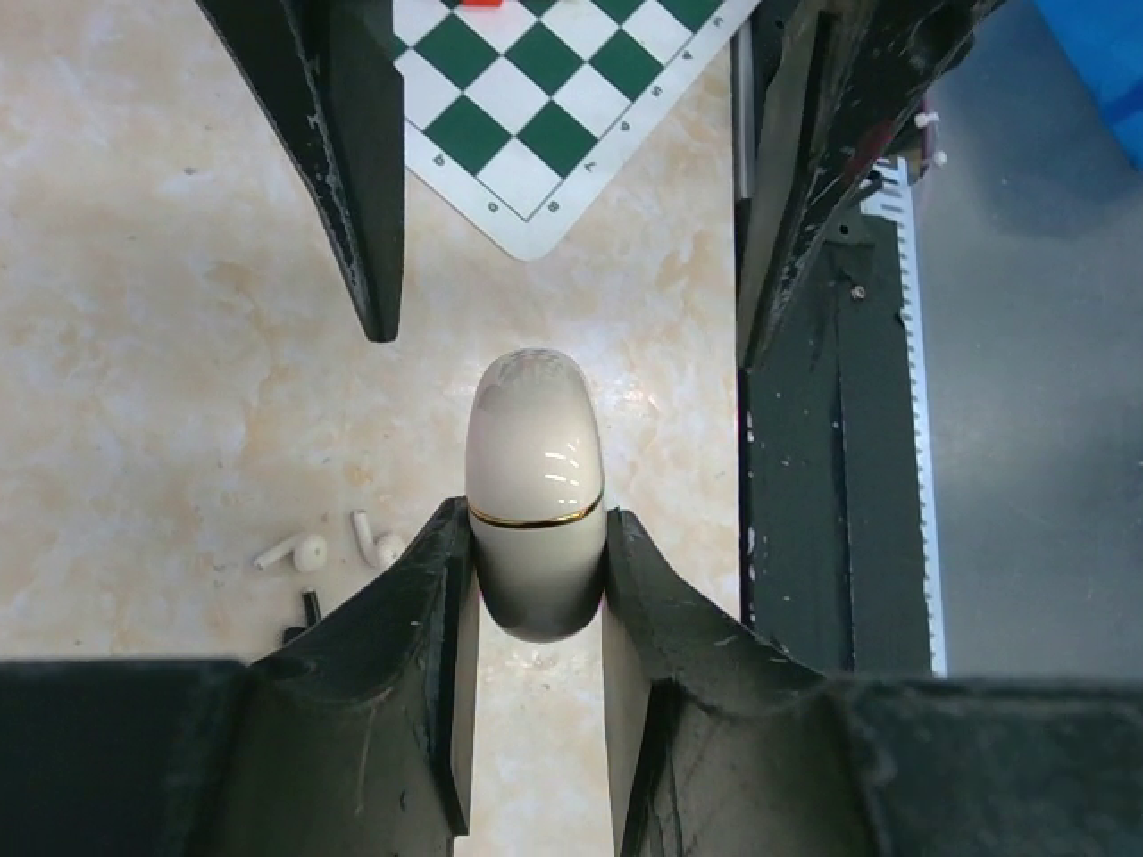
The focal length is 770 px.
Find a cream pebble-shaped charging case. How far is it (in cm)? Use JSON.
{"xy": [534, 481], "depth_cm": 11.6}
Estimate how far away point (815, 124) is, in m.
0.133
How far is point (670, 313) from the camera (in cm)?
44.3
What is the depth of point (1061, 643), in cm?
47.4
